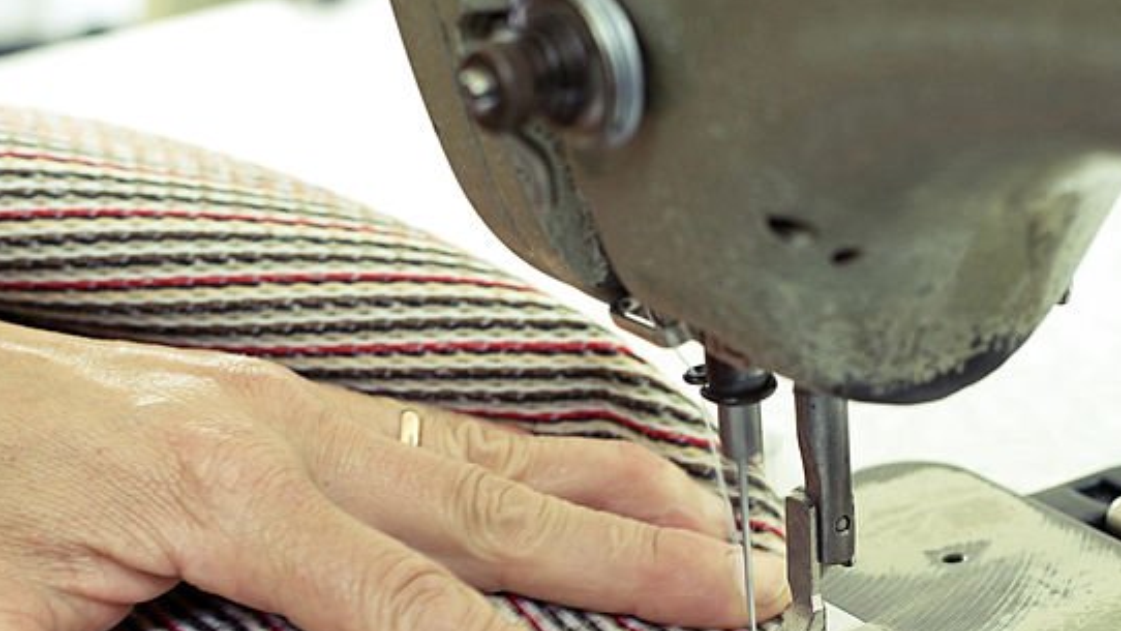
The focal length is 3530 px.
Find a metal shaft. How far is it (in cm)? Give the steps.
Pixel: (828, 474)
Endpoints: (817, 392), (840, 565)
Span in pixels = √((840 − 817)² + (565 − 392)²) = 175 px
Actual span ≈ 2.2 cm
Distance = focal length × actual span ÷ span in pixels = 3530 × 2.2 ÷ 175 = 44.4 cm
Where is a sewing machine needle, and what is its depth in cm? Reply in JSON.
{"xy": [749, 572], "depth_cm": 46.2}
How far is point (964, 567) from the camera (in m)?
0.50
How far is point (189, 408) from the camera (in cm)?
46.8
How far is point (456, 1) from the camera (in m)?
0.43
